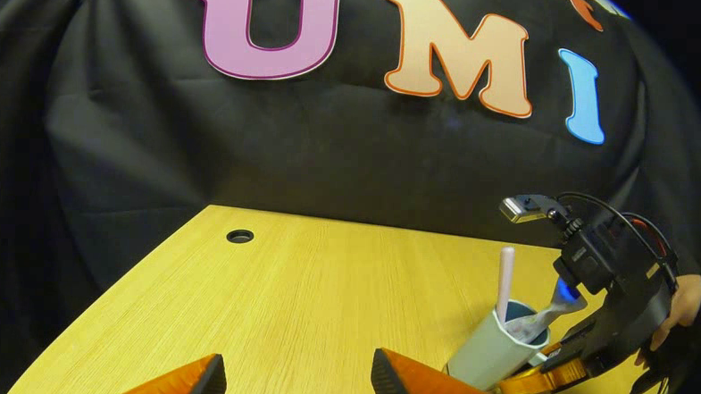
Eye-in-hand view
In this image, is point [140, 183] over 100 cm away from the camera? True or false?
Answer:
False.
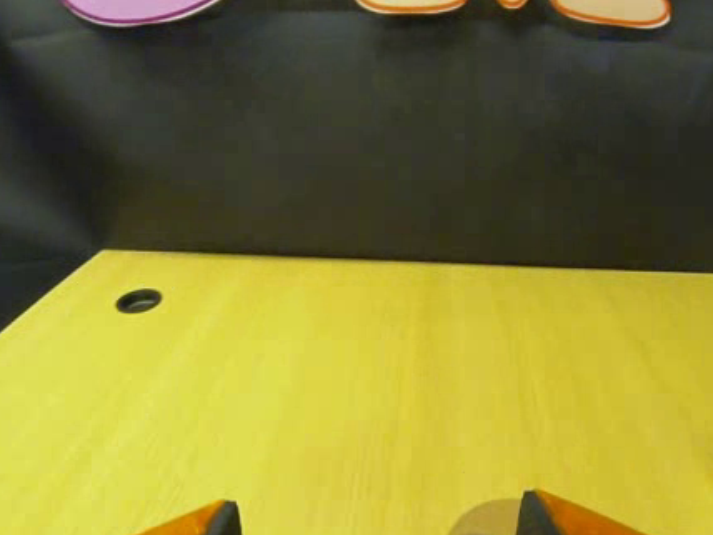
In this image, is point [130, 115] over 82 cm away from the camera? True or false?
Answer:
False.
